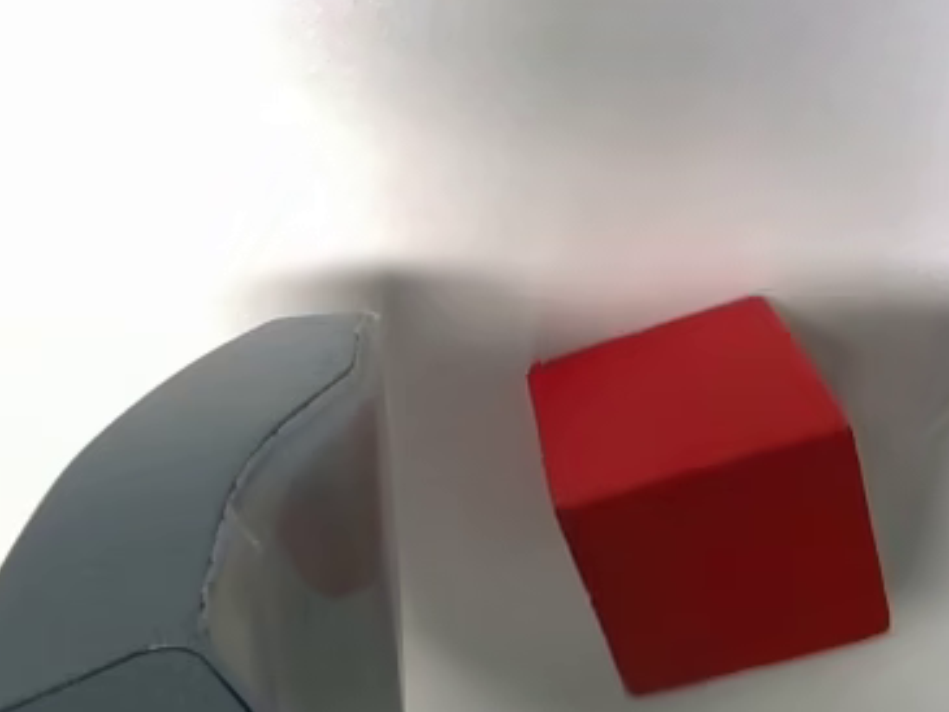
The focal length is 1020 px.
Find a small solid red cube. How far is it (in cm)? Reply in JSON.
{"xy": [700, 461], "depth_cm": 13.3}
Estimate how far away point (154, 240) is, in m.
0.161
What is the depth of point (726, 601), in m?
0.143
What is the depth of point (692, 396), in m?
0.145
